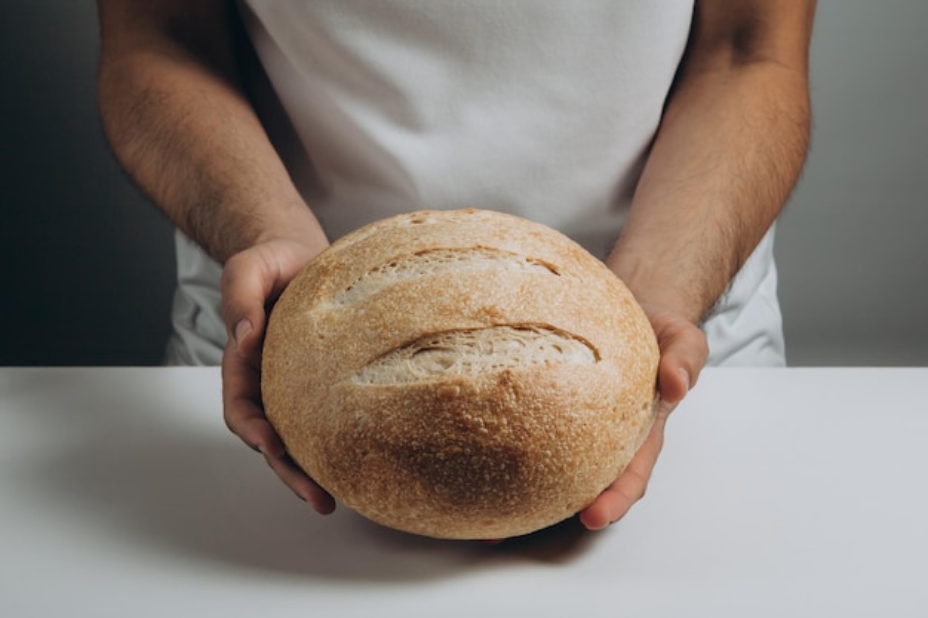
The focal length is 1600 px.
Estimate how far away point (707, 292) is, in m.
1.259
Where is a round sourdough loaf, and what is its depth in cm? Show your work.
Position in the image: (460, 374)
Edges: (264, 356), (653, 391)
Size in the image = sqrt((653 - 264)**2 + (391 - 356)**2) = 391 px
True size ~ 23.0 cm
Depth = focal length * true size / size in the image = 1600 * 23.0 / 391 = 94.1 cm
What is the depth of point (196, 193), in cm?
134.0
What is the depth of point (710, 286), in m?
1.265
